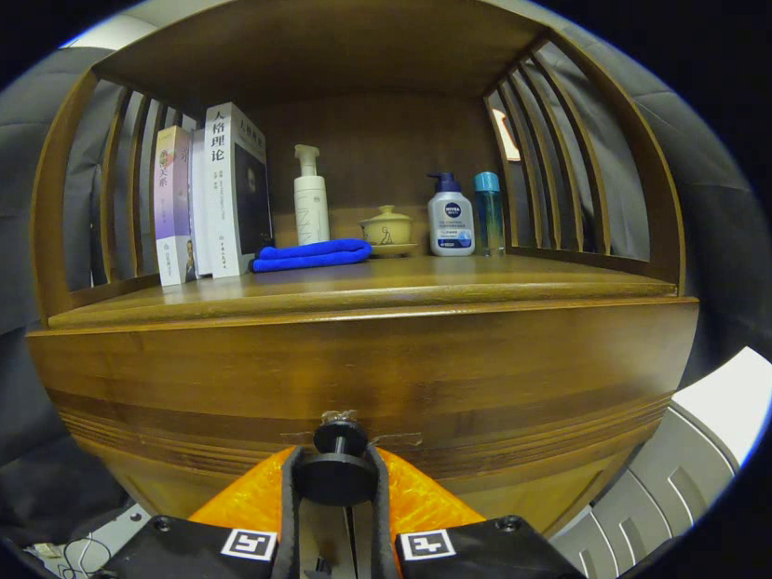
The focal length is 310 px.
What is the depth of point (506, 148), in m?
0.359
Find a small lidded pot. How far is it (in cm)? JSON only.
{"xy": [388, 229], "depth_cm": 37.7}
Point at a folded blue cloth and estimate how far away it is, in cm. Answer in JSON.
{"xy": [311, 255], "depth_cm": 32.9}
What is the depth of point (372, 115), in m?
0.394
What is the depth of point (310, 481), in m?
0.112
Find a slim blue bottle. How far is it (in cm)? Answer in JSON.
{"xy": [488, 211], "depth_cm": 36.1}
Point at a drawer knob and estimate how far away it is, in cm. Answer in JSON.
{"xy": [335, 477], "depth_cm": 11.1}
